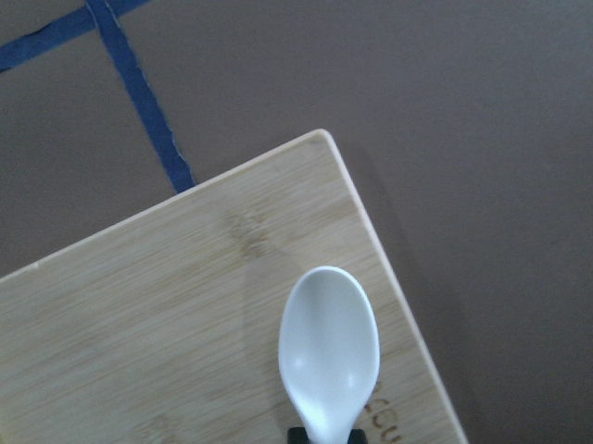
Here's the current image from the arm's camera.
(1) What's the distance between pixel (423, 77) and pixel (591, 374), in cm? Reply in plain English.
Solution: A string stretched from pixel (423, 77) to pixel (591, 374) would measure 14.6 centimetres.
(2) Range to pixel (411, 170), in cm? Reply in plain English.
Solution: Pixel (411, 170) is at a depth of 18.0 centimetres.
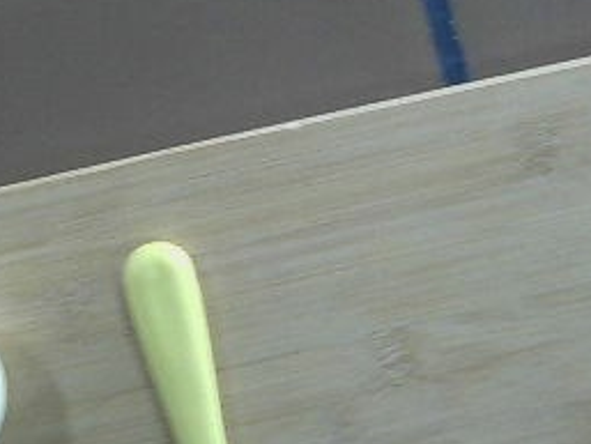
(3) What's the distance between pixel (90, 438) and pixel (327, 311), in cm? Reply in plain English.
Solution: A string stretched from pixel (90, 438) to pixel (327, 311) would measure 8.7 centimetres.
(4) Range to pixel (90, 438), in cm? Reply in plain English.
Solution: Pixel (90, 438) is at a depth of 35.6 centimetres.
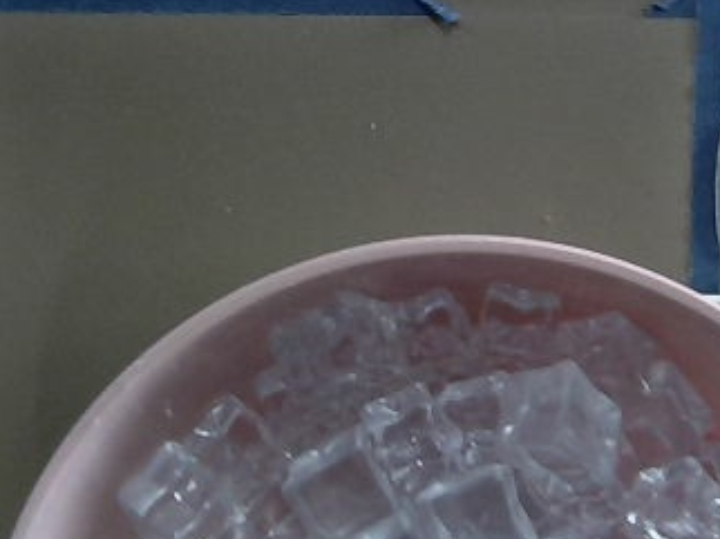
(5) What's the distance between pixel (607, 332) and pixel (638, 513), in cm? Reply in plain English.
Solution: A string stretched from pixel (607, 332) to pixel (638, 513) would measure 4.8 centimetres.
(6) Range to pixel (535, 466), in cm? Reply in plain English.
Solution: Pixel (535, 466) is at a depth of 25.0 centimetres.
